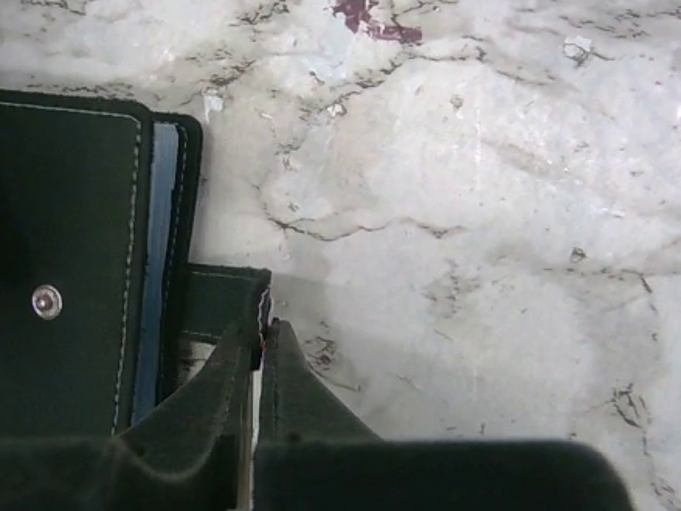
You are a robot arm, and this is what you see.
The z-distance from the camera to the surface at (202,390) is 9.8 cm.
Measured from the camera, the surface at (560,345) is 17.9 cm away.
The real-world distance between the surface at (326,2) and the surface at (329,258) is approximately 7.1 cm.
